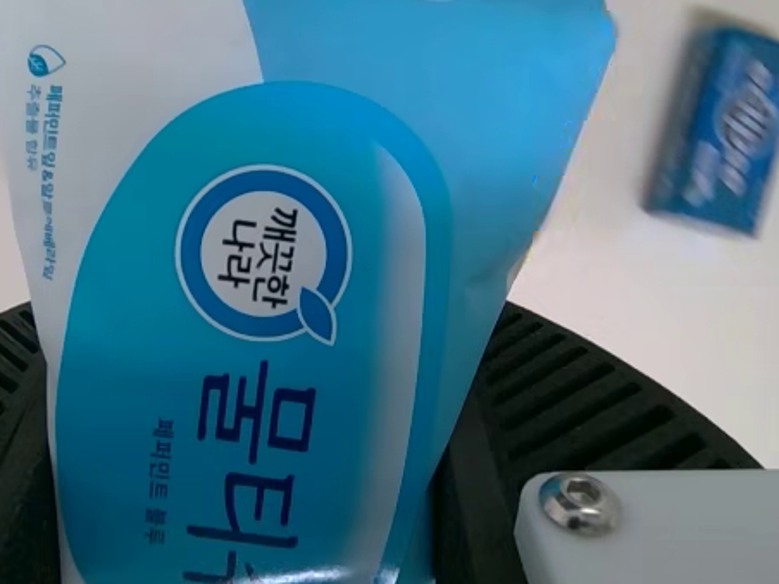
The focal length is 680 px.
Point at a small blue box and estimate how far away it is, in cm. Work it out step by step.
Pixel: (729, 128)
Opposite edges: (698, 221), (752, 29)
Apparent size = √((752 - 698)² + (221 - 29)²) = 199 px
Physical size ≈ 7.5 cm
Depth = focal length · physical size / apparent size = 680 · 7.5 / 199 = 25.6 cm
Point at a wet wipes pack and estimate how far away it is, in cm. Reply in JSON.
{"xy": [262, 364], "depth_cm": 7.6}
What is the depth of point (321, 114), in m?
0.07
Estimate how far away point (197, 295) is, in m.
0.07
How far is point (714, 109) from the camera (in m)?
0.26
